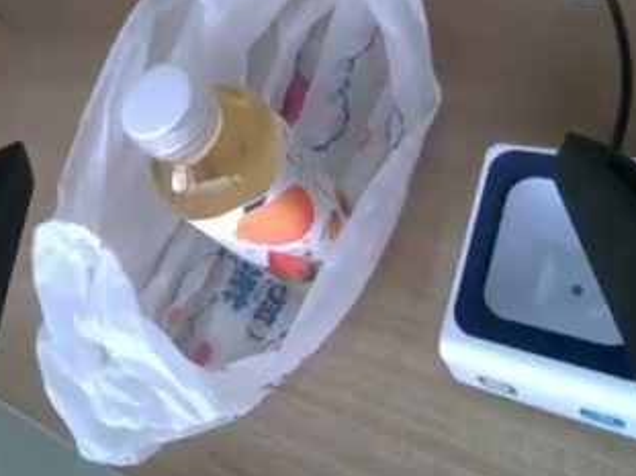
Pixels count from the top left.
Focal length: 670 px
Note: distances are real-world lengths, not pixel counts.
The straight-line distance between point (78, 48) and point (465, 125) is 37.4 centimeters.
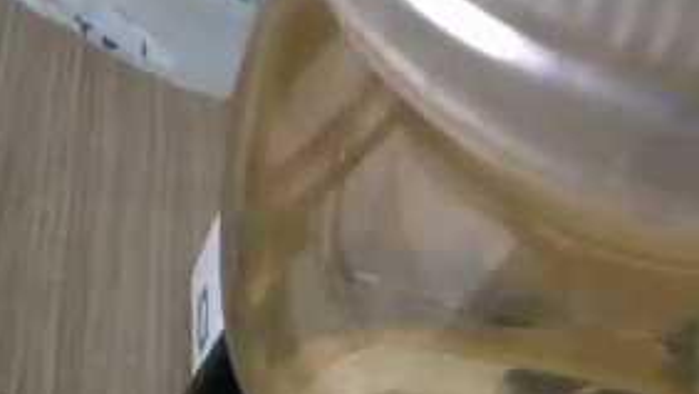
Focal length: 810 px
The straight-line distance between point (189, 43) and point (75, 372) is 11.8 centimeters.
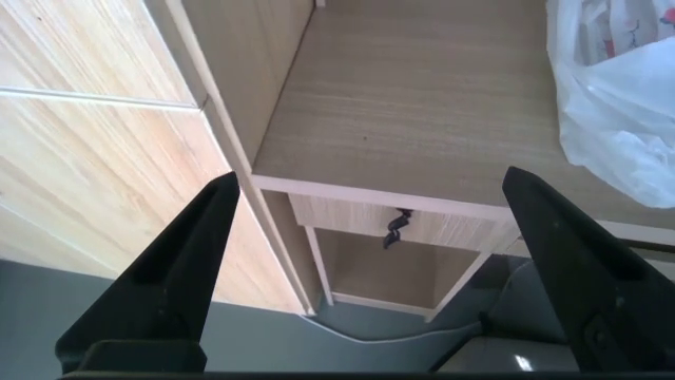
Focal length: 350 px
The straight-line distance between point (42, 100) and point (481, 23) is 54.5 centimeters.
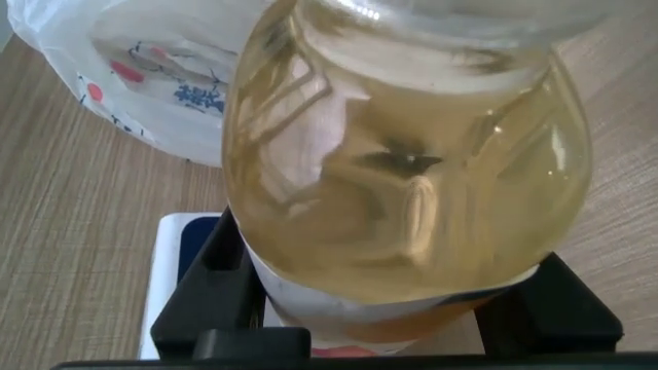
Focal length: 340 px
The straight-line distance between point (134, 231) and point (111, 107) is 8.9 centimeters.
